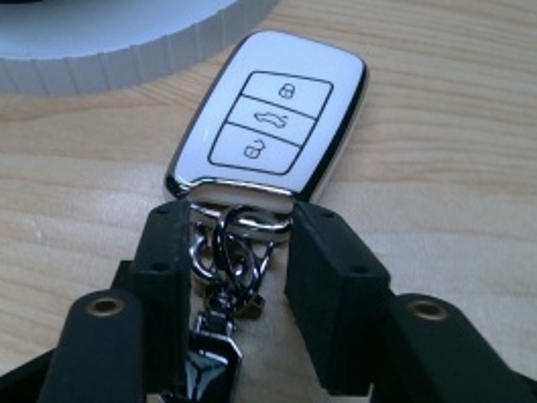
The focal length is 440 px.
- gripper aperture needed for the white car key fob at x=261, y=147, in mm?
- I'd estimate 36 mm.
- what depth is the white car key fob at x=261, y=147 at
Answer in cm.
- Close to 11.1 cm.
